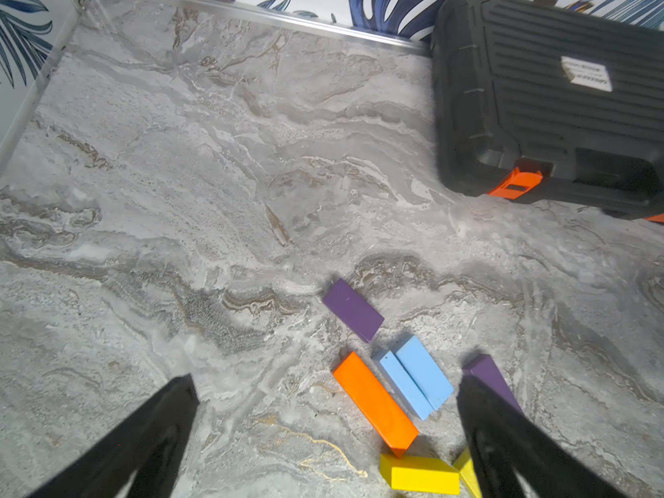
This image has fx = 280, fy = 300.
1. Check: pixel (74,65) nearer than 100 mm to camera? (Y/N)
N
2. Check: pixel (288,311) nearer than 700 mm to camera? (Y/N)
Y
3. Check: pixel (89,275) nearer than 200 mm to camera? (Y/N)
N
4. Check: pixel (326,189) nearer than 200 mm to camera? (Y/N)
N
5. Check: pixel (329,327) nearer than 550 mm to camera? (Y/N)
Y
